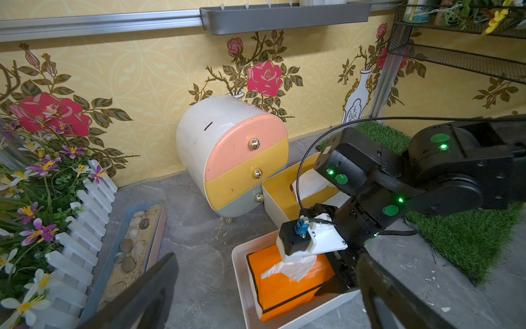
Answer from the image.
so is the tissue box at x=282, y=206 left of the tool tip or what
no
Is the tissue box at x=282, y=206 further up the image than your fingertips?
yes
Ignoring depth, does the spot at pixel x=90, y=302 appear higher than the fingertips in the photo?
no
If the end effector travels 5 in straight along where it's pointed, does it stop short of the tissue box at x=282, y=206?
yes
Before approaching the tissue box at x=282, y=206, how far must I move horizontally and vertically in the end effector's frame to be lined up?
right 1.5 in, then down 6.9 in
